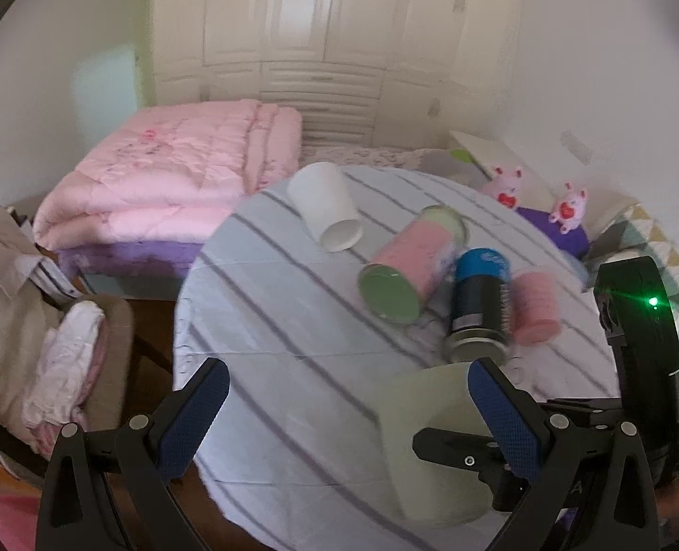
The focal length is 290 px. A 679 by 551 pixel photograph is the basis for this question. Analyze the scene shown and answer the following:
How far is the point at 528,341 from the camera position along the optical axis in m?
0.254

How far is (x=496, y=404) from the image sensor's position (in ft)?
0.261

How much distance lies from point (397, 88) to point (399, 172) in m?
1.575

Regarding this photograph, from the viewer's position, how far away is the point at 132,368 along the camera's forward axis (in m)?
0.496

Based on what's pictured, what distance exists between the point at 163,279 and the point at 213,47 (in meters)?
1.501

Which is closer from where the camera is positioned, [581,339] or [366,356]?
[366,356]

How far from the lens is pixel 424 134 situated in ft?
6.071

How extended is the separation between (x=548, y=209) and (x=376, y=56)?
4.480 feet

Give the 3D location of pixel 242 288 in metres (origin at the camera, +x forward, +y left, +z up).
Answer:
(0.271, 0.095, -0.013)

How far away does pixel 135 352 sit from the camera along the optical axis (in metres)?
0.529

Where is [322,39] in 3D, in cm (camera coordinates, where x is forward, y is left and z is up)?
(133.4, 11.3, 144.8)

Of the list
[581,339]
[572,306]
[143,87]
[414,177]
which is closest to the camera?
[581,339]

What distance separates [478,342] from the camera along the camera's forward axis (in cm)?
20.4

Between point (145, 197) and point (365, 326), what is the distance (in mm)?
752

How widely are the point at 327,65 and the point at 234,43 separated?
62.3 centimetres

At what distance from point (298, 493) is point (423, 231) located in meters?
0.245

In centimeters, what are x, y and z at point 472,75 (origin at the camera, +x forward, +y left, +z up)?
(149.0, -90.9, 139.0)

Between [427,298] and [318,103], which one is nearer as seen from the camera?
[427,298]

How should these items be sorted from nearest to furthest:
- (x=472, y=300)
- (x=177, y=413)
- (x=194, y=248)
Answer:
(x=177, y=413)
(x=472, y=300)
(x=194, y=248)

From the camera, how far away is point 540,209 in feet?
3.234

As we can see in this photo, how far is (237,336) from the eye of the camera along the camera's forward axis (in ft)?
0.775

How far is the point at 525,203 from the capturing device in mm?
994

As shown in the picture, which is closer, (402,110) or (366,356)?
(366,356)
